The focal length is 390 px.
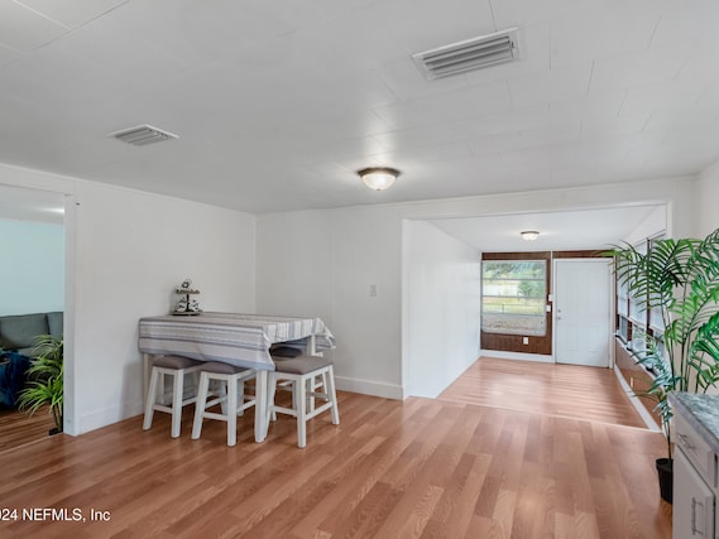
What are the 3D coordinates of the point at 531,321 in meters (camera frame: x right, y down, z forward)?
(3.77, 1.13, 8.36)

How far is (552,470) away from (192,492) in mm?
2334

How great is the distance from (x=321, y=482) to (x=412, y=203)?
2.80 metres

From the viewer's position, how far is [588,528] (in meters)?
1.98

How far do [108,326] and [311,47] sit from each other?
328 centimetres

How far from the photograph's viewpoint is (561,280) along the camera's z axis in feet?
26.5

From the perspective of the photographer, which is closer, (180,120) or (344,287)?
(180,120)

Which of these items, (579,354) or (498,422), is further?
(579,354)

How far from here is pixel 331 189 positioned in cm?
369

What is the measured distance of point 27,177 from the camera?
3121mm

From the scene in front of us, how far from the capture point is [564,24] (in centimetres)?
125

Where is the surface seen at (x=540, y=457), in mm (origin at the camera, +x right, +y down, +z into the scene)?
(1324, 1375, 2790)

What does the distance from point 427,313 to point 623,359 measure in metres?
3.56

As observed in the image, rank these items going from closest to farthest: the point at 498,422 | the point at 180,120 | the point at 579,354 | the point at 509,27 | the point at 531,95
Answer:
the point at 509,27 < the point at 531,95 < the point at 180,120 < the point at 498,422 < the point at 579,354

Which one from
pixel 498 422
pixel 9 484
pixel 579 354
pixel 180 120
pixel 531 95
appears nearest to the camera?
pixel 531 95

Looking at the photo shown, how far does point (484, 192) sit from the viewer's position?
3689 millimetres

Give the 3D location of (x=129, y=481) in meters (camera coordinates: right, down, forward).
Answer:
(-1.46, 1.36, 2.56)

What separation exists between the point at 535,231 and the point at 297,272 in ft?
11.4

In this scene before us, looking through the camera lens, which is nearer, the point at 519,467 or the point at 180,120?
the point at 180,120

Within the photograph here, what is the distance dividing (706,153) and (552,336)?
6347mm

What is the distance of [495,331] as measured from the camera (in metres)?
8.63

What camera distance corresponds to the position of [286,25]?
4.26ft

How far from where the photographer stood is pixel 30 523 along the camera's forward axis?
2.16 metres
